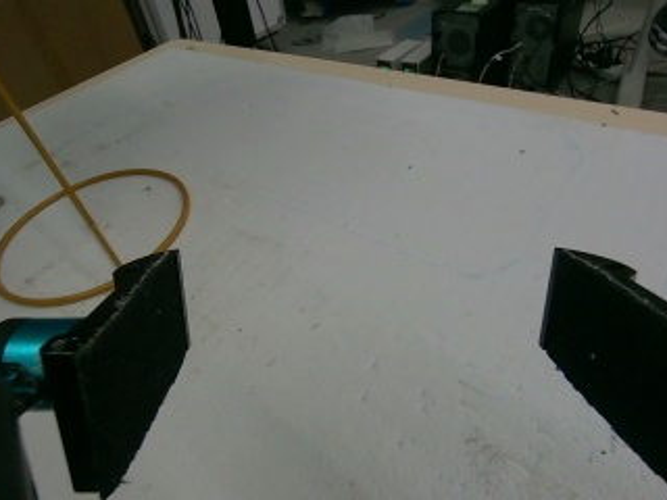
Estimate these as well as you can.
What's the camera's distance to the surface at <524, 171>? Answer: The surface at <524, 171> sits about 0.331 m away.
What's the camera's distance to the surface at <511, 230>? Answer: The surface at <511, 230> sits about 0.290 m away.
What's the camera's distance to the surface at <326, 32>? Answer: The surface at <326, 32> sits about 2.455 m away.
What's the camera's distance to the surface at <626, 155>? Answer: The surface at <626, 155> sits about 0.327 m away.
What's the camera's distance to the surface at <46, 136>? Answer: The surface at <46, 136> sits about 0.499 m away.
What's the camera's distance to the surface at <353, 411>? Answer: The surface at <353, 411> sits about 0.216 m away.
